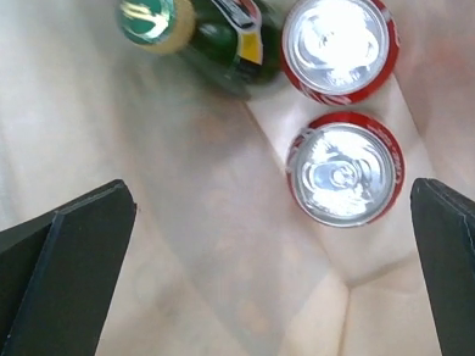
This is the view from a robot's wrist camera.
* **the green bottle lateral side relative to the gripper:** Left
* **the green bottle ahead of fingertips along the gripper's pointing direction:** 107 mm
